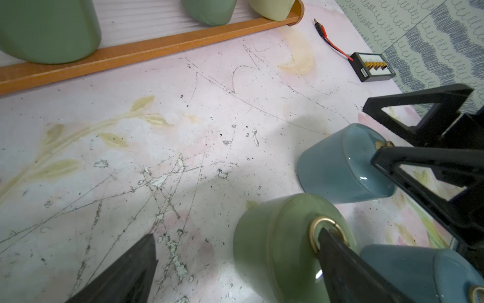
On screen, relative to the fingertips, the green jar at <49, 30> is higher.
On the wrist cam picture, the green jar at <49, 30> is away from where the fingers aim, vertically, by 10.3 cm up.
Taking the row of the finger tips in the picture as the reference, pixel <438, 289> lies below it.
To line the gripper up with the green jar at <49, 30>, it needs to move 13.6 cm left.
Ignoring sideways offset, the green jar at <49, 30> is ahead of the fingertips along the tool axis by 8.2 cm.
